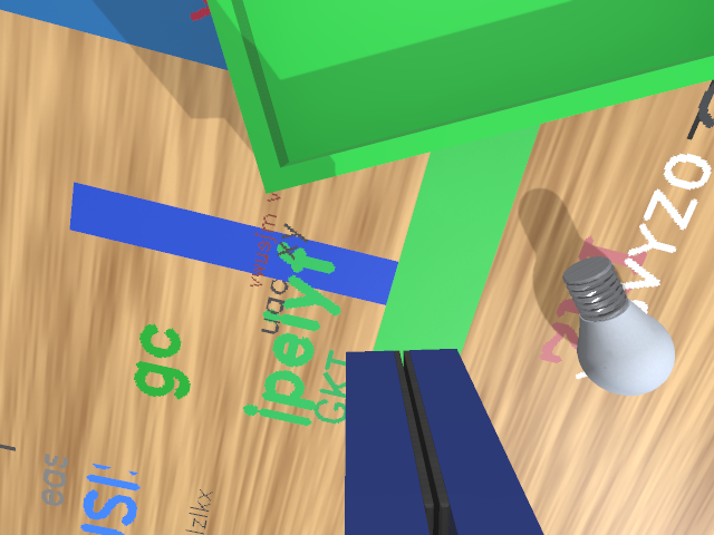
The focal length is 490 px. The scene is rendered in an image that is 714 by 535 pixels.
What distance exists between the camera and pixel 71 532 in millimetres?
185

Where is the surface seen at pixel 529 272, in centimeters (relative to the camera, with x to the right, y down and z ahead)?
(5.4, 0.2, 15.5)

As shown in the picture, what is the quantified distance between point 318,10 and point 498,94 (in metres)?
0.05

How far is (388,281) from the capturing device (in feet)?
0.51

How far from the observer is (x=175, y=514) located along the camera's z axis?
18.2 cm

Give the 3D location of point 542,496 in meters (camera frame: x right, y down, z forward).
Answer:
(0.068, 0.083, 0.180)

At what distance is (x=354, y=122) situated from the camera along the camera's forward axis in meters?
0.14

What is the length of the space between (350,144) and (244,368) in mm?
81

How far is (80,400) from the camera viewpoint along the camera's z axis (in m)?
0.17

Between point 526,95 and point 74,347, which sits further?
point 74,347

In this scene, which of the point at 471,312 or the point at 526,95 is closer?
the point at 526,95

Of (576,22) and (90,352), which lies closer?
(576,22)

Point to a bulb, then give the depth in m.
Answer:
(616, 332), 0.138 m

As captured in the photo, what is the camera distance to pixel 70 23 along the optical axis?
13.5 cm

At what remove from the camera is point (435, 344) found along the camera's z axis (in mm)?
162

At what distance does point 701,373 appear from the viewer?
16.5 centimetres

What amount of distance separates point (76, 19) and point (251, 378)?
11.7 centimetres

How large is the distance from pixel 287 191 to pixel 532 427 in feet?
0.38
